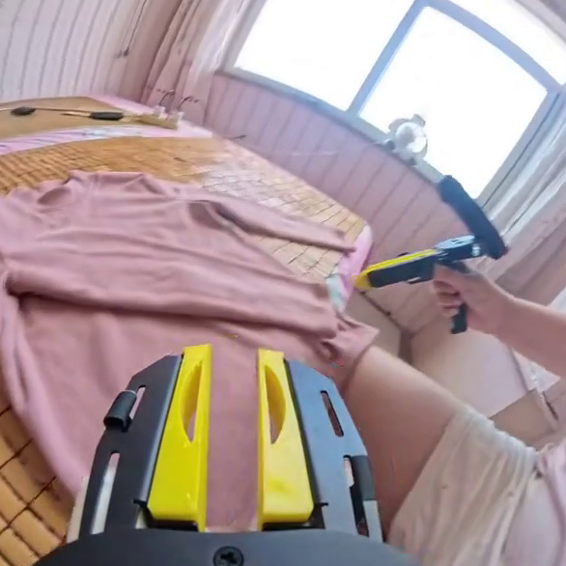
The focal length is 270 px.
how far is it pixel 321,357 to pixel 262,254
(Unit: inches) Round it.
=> I get 9 inches.
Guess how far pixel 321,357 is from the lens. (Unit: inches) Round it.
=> Maybe 16 inches.
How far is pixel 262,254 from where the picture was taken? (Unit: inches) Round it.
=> Around 21 inches.
